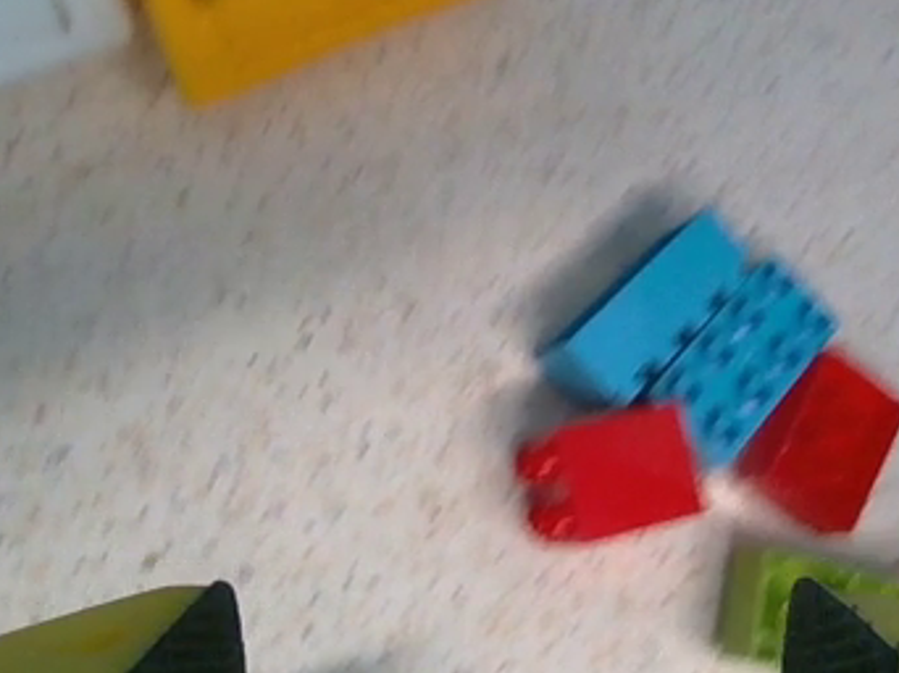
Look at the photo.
If the red lego at [616, 471] were pushed a little toward the right edge of the frame, would it get farther from the centre?
Yes
For the red lego at [616, 471] to come early in a sideways sweep across the picture, which side should the sweep start on, right or left?
Right
Suppose two grippers wait at opposite side edges of the image. Which one, left or right, has the longer reach to the blue brick at [616, 348]?
Left
